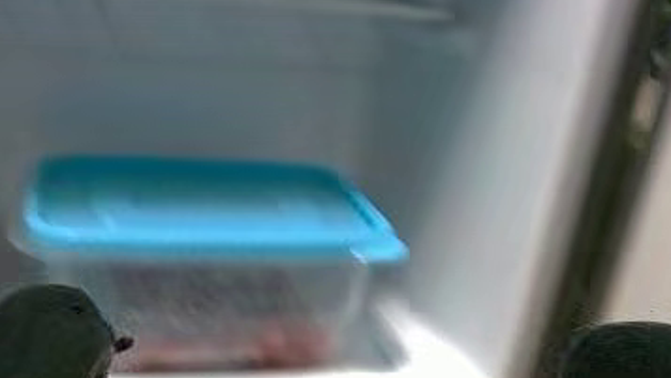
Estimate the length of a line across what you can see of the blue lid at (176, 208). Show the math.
Actual span ≈ 18.8 cm
Opposite edges: (25, 204), (382, 215)
Span in pixels = √((382 − 25)² + (215 − 204)²) = 357 px
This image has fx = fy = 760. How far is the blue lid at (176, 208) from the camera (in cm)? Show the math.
Distance from the camera = focal length × actual span / span in pixels = 760 × 18.8 / 357 = 40.0 cm
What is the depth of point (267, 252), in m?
0.375
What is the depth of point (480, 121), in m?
0.408
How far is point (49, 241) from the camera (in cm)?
35.4
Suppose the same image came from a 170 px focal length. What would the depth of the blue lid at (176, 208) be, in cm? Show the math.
Distance from the camera = focal length × actual span / span in pixels = 170 × 18.8 / 357 = 9.0 cm
